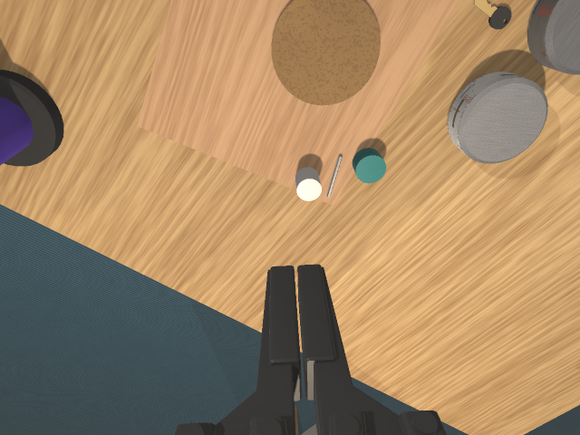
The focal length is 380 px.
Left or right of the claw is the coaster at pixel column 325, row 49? From what I can see, right.
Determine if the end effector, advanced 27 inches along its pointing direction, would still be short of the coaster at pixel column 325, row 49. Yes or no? no
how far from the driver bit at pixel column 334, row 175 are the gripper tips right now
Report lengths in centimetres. 30.9 centimetres.
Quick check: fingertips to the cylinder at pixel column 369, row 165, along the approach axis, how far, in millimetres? About 271 millimetres along the axis.
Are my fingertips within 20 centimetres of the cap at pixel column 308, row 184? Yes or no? no
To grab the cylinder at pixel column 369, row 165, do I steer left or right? I'd say right.
